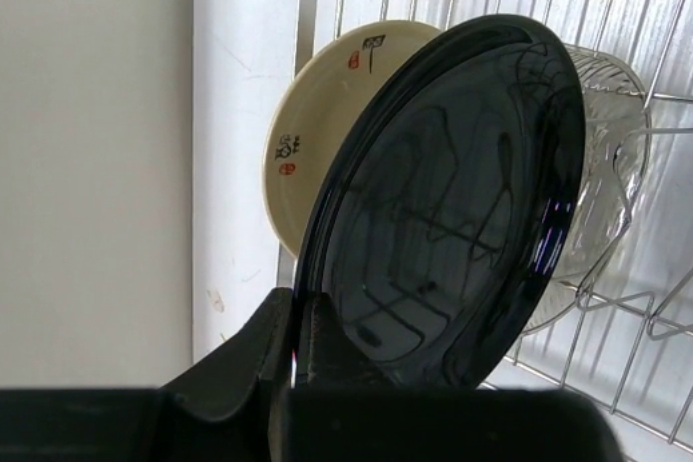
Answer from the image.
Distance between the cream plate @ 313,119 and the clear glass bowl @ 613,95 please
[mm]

about 164 mm

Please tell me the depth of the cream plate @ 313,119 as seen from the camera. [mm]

about 280 mm

